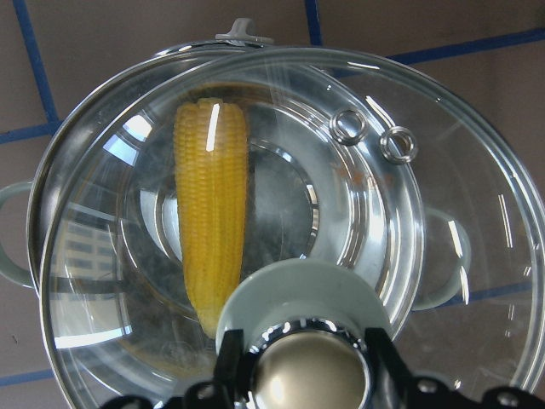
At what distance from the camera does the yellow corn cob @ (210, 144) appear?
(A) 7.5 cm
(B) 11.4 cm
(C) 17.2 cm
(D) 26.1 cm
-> (D)
